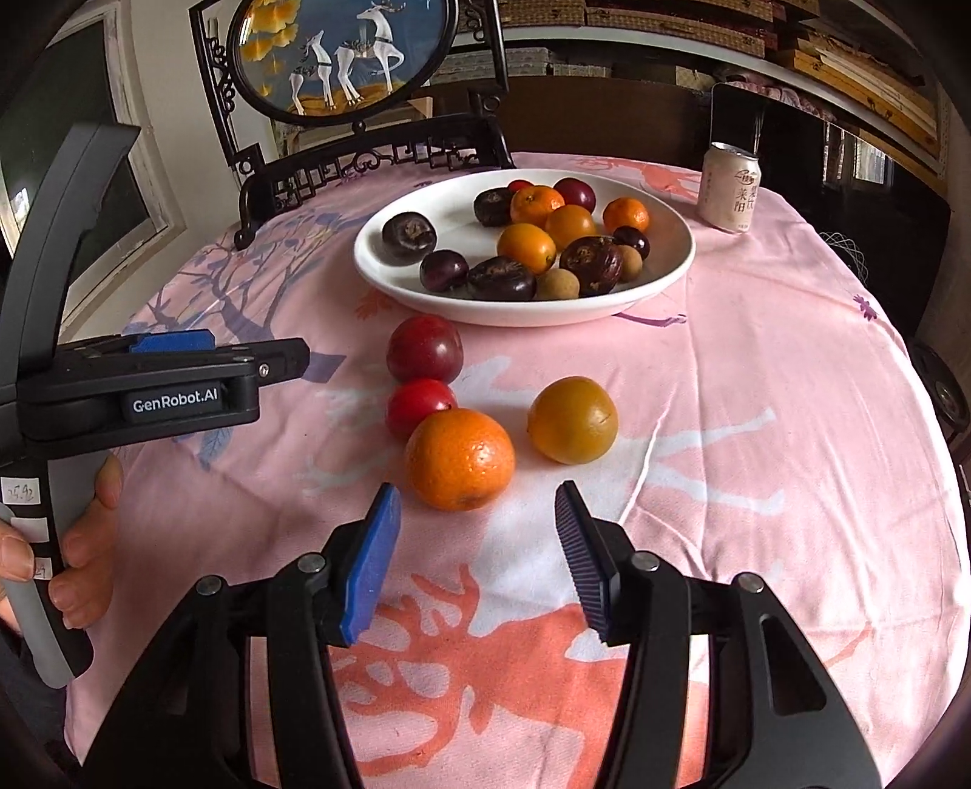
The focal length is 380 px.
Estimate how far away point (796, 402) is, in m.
0.157
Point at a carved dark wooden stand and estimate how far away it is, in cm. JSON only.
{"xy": [274, 187], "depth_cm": 42.1}
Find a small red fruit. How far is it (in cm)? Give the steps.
Pixel: (416, 398)
Endpoints: (386, 425), (445, 385)
Span in the image = √((445 − 386)² + (425 − 385)²) = 71 px
Physical span ≈ 3.2 cm
Depth = focal length × physical span / span in the image = 380 × 3.2 / 71 = 17.1 cm
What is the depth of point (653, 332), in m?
0.205
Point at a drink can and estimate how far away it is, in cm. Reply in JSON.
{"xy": [729, 173], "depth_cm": 25.6}
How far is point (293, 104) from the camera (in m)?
0.333
